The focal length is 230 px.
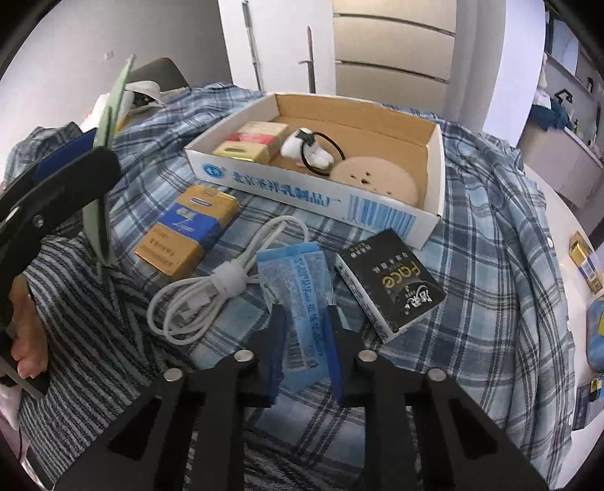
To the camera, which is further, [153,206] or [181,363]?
[153,206]

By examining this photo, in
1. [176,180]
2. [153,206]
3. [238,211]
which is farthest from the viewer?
[176,180]

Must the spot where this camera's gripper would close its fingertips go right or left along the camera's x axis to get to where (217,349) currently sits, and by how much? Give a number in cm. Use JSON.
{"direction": "left", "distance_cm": 5.5}

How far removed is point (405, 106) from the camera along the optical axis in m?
0.83

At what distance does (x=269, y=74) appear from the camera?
4.376 feet

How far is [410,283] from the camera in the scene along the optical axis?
129 millimetres

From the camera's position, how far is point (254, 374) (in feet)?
0.23

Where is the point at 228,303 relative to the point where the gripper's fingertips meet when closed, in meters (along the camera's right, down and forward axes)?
(-0.051, -0.001, 0.023)

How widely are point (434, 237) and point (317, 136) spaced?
0.19 meters

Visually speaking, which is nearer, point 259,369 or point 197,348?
point 259,369

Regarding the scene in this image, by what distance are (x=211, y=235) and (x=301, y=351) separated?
0.374ft

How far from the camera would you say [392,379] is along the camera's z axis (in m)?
0.07

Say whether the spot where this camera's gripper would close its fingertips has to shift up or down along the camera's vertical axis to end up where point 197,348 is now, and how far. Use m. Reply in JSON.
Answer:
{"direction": "down", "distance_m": 0.027}

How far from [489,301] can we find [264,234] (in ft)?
0.62

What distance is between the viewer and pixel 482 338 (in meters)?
0.12

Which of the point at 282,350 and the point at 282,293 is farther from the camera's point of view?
the point at 282,293

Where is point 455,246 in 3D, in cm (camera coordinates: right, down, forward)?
(13.3, -0.5, 16.9)

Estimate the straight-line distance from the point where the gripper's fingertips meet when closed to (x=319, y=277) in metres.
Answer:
0.02

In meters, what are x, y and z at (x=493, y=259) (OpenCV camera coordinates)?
(0.174, 0.006, 0.156)

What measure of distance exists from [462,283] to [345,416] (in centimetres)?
12.9

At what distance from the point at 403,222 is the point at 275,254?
93 mm

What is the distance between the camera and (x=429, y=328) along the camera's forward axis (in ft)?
0.43

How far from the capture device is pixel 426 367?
0.12 m

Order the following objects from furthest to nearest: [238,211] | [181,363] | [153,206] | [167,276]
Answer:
[153,206] → [238,211] → [167,276] → [181,363]

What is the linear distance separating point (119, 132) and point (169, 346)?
437mm

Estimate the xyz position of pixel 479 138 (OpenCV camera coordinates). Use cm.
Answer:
(23.0, -14.6, 20.6)

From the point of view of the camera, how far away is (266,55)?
1203mm
